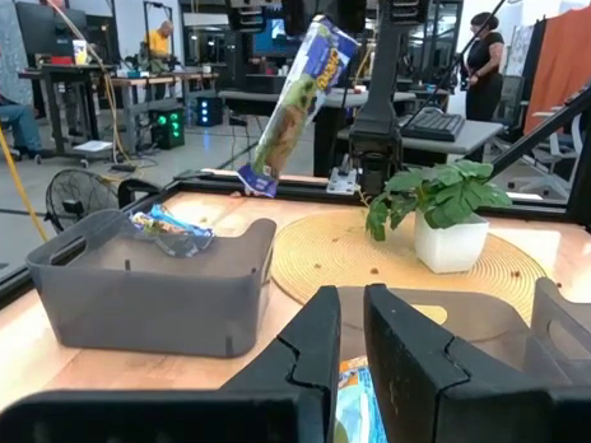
Comparing how far the point at x=581, y=237 and the granola bar @ x=297, y=106 are from the camera, the farther is the point at x=581, y=237.
The distance between the lens and the point at x=121, y=64 is four hundred eighteen centimetres.
As the crow flies, the point at x=305, y=77 to the granola bar @ x=297, y=106 is two centimetres.
Of the point at x=356, y=45 and the point at x=103, y=255, the camera is farther from the point at x=103, y=255.
Measured from the camera, the point at x=186, y=343 is thirty-five centimetres away.
Measured from the camera, the point at x=257, y=313 is thirty-six centimetres away.
Seen from the camera, the point at x=305, y=77 lies at a depth of thirty-one centimetres.
